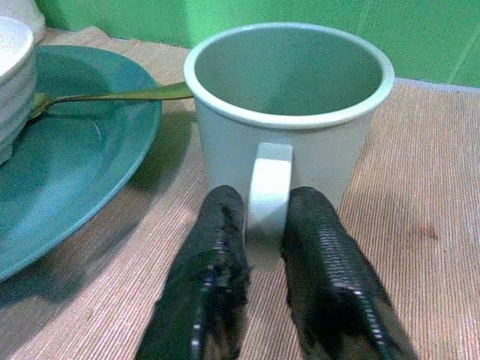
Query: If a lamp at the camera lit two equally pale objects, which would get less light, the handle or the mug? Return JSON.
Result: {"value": "the mug"}
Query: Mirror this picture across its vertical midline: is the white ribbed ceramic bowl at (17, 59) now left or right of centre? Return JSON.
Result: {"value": "right"}
